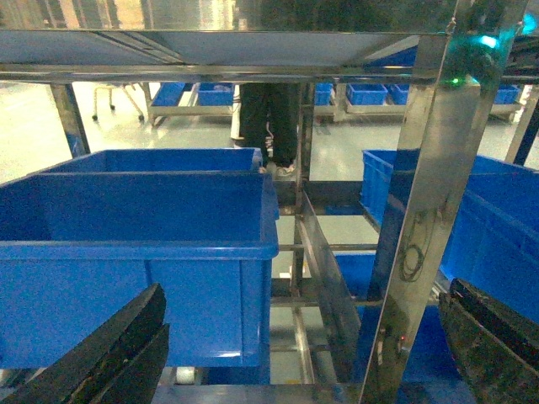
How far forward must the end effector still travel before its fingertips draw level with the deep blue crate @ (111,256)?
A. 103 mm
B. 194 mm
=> B.
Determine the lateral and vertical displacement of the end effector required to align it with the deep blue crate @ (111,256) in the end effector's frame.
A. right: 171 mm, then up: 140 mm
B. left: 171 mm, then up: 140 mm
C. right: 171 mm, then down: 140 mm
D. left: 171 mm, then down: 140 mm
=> D.
